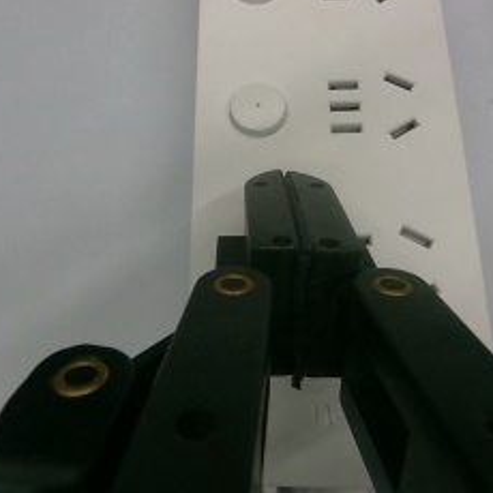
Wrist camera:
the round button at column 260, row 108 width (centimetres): 1.5
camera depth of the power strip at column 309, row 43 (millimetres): 131
